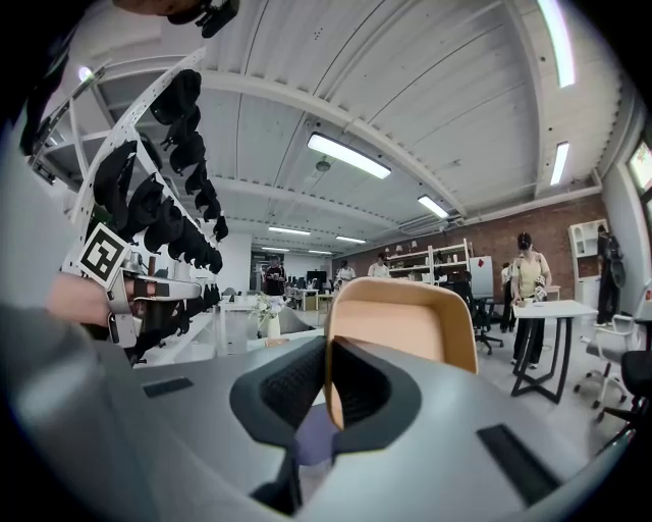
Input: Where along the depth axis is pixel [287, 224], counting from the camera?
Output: ~4.69 metres
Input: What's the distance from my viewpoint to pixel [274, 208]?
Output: ~3.63 metres
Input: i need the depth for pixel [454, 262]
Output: ~3.15 metres
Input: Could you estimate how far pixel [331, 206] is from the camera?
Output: ~3.39 metres
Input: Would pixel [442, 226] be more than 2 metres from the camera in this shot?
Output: yes
